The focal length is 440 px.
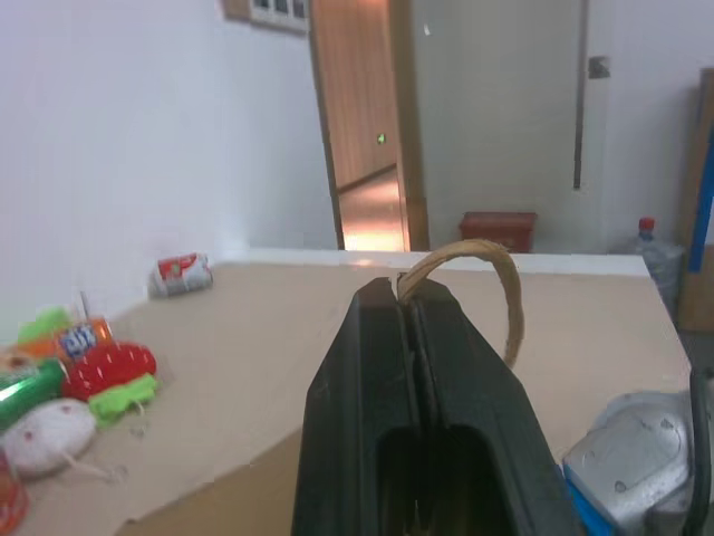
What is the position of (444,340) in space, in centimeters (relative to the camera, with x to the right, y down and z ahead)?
(1.4, 1.1, 6.9)

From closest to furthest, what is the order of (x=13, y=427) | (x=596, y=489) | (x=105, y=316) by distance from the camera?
(x=596, y=489)
(x=13, y=427)
(x=105, y=316)

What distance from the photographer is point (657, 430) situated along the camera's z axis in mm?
205

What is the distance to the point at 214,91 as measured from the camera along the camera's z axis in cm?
90.3

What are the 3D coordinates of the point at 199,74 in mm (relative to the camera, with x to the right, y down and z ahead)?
(-313, -388, 865)

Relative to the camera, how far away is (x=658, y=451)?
0.199m

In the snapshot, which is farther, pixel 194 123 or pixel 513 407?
pixel 194 123

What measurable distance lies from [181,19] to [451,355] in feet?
3.178

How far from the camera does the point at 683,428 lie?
20.1cm

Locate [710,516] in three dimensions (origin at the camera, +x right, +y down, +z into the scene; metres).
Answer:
(0.149, 0.104, 0.182)

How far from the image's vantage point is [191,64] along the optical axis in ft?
2.787

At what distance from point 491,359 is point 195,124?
91.9 centimetres

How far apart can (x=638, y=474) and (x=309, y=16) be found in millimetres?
1290

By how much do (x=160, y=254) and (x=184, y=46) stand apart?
402 millimetres

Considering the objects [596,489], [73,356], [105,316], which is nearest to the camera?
[596,489]

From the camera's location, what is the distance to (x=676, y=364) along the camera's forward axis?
426 mm

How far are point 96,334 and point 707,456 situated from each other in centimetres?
63.1

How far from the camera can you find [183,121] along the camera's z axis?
2.761 feet

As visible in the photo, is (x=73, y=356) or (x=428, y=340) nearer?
(x=428, y=340)

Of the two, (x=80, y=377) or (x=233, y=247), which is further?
(x=233, y=247)

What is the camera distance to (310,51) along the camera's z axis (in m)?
1.219

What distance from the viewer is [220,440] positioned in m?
0.411
